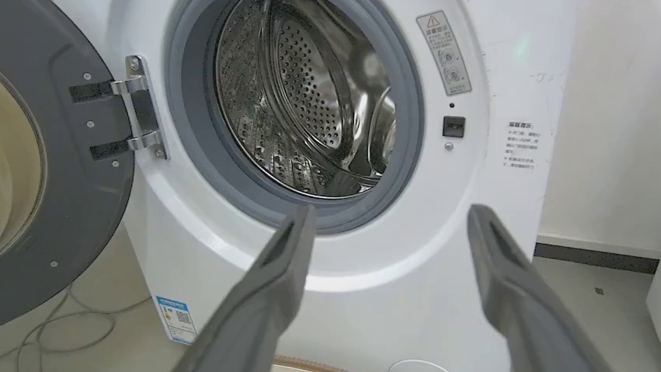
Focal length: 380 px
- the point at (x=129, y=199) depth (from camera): 624 millimeters
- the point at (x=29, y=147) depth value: 473 millimeters
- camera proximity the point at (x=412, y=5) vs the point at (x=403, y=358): The point at (x=412, y=5)
